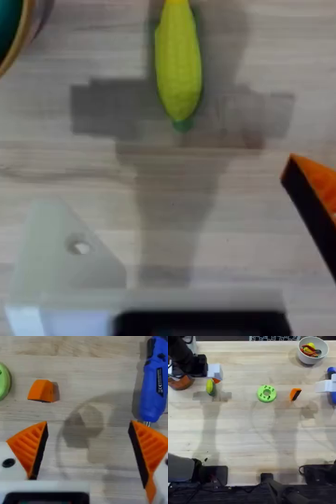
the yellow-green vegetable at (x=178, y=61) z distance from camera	0.240 metres.
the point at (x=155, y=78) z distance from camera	0.281 metres.
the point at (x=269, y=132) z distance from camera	0.309 metres.
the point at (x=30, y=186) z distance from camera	0.296 metres.
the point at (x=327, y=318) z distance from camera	0.392 metres.
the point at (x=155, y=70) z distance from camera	0.279 metres.
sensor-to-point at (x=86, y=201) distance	0.308 metres.
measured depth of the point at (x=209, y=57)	0.281 metres.
